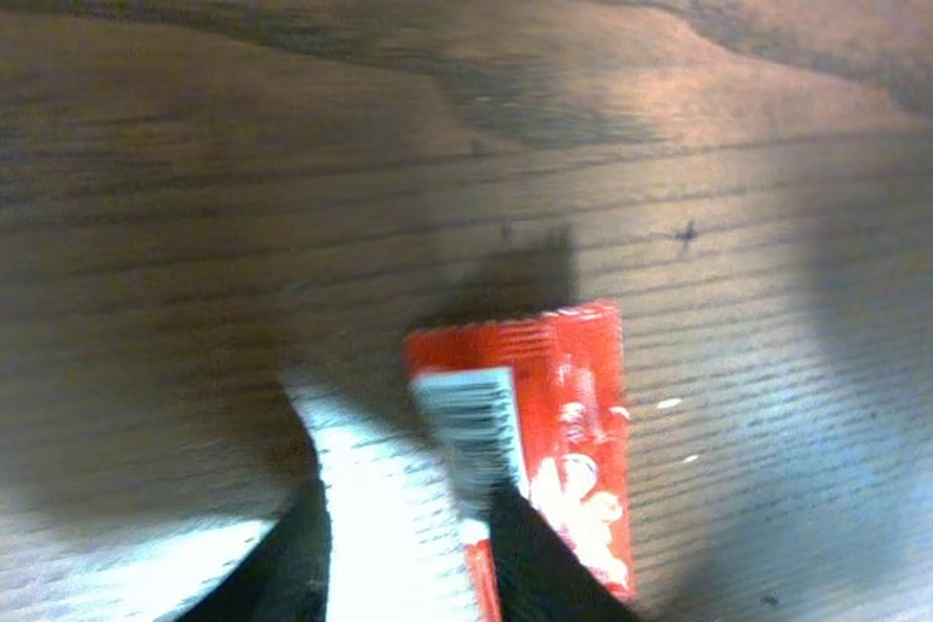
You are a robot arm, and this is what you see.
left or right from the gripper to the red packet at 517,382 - Right.
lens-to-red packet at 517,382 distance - 8.6 centimeters.
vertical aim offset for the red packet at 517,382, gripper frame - Up: 2.5 centimeters.
